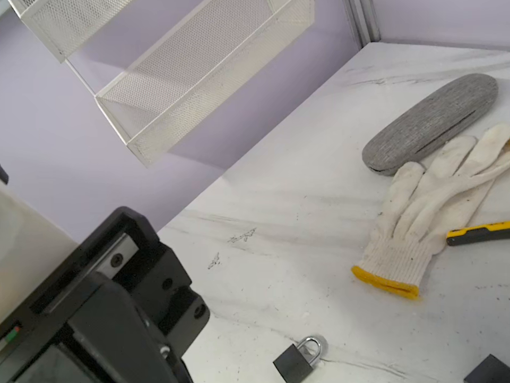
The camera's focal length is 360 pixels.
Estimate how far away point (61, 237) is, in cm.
13.7
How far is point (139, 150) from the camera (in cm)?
49.4
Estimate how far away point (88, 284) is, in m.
0.129
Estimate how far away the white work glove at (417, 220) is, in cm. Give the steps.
Physical span ~ 21.3 cm
Edges: (367, 282), (496, 125)
Apparent span = sqrt((496 - 367)**2 + (282 - 125)**2) = 203 px
Depth = focal length * physical span / apparent span = 360 * 21.3 / 203 = 37.8 cm
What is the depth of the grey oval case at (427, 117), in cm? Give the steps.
Physical span ~ 5.6 cm
Edges: (417, 103), (445, 143)
Apparent span = sqrt((445 - 417)**2 + (143 - 103)**2) = 49 px
Depth = focal length * physical span / apparent span = 360 * 5.6 / 49 = 41.1 cm
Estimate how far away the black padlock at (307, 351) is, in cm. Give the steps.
Physical span ~ 5.4 cm
Edges: (282, 376), (322, 338)
Apparent span = sqrt((322 - 282)**2 + (376 - 338)**2) = 55 px
Depth = focal length * physical span / apparent span = 360 * 5.4 / 55 = 35.3 cm
